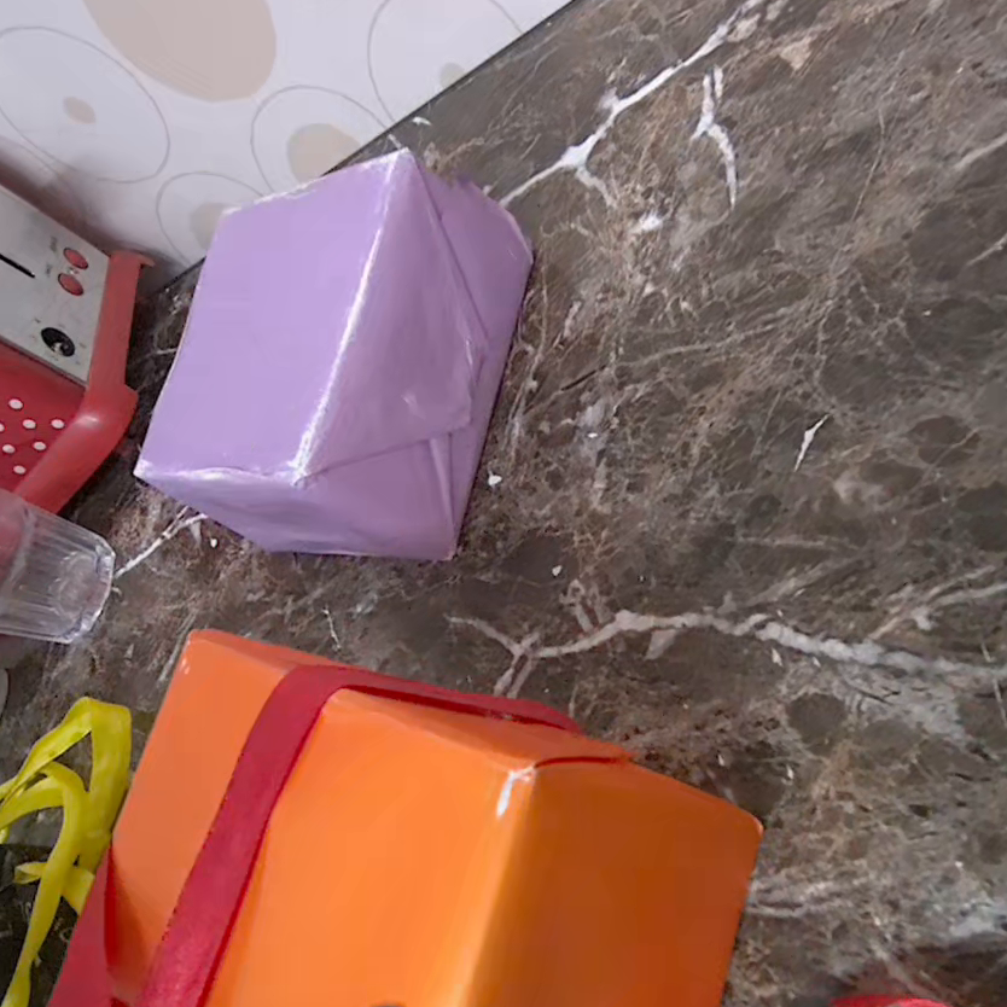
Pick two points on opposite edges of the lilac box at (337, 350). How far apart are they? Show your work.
Real size ~ 14.5 cm
Edges: (190, 310), (496, 394)
Size in the image = sqrt((496 - 190)**2 + (394 - 310)**2) = 317 px
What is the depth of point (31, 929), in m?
0.386
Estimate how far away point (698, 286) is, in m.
0.308
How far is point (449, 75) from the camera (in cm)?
49.3
